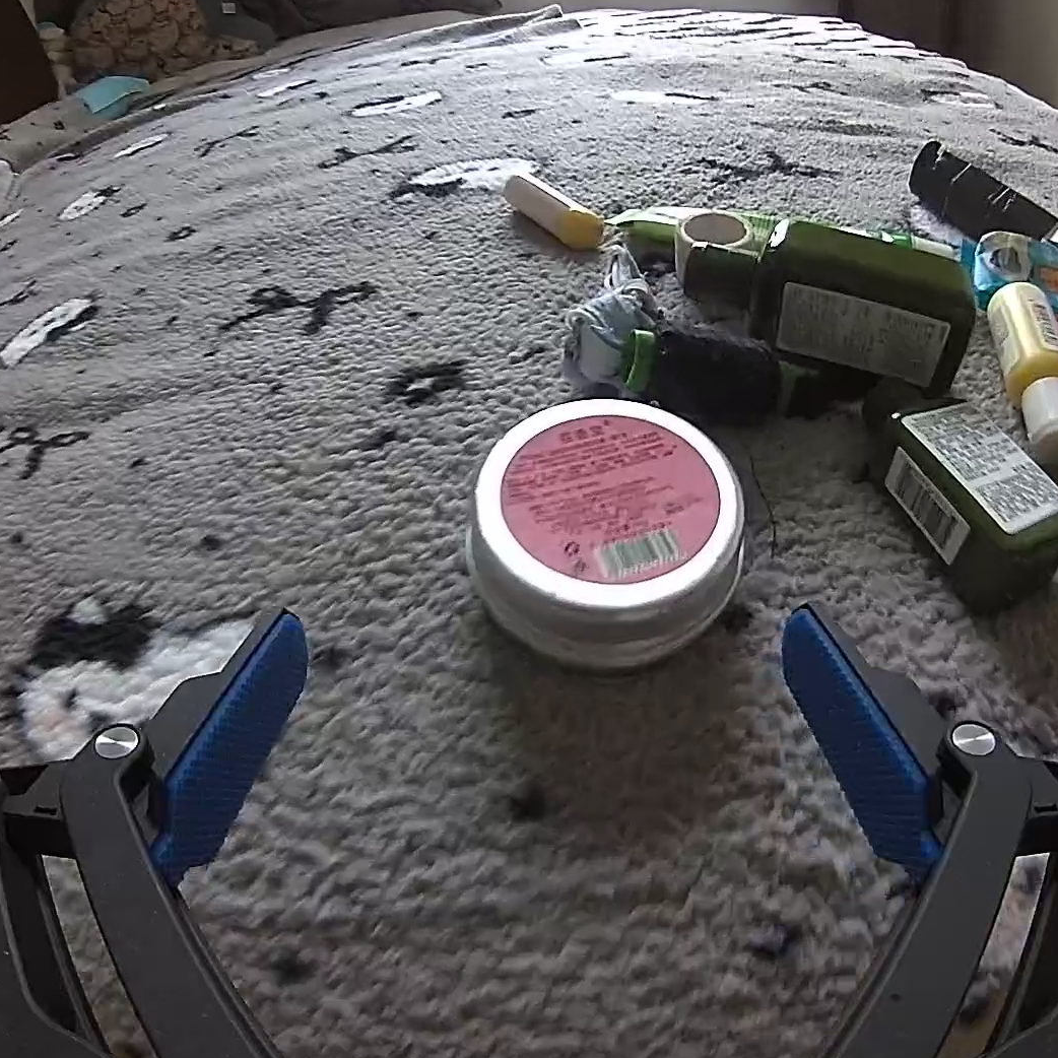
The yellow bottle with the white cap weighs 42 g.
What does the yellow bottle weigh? 42 g
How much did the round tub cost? I can't tell the tub's price from the photo.
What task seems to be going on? The open gripper seems to be about to pick up the round white container.
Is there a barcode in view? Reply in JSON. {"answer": "yes"}
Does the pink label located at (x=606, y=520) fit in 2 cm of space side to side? Nope
